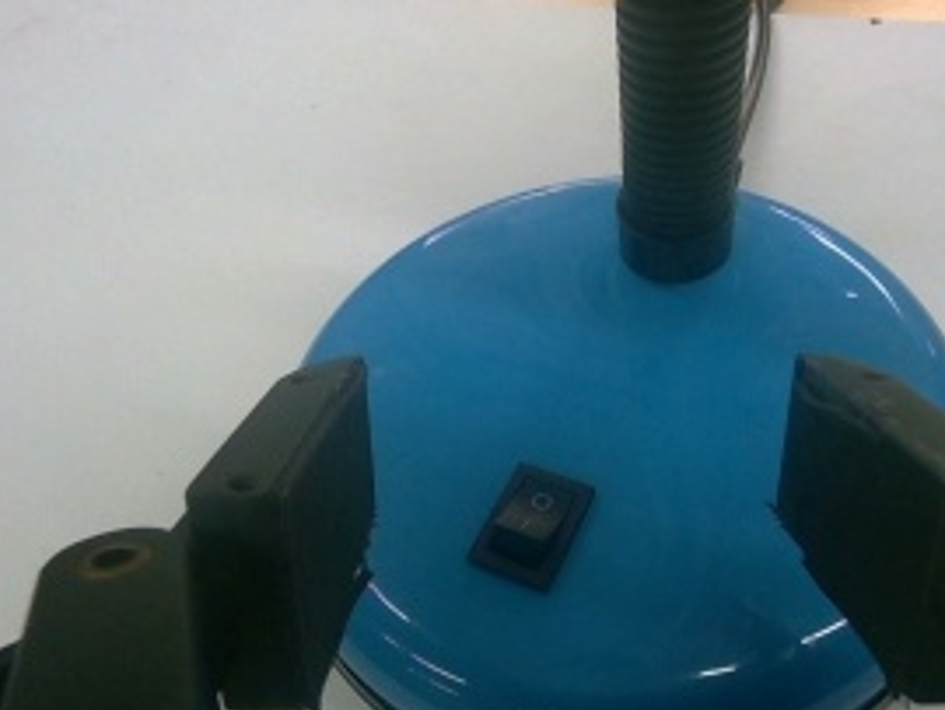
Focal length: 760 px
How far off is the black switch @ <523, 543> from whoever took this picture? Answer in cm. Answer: 13
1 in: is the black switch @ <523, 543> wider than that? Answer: Nope.
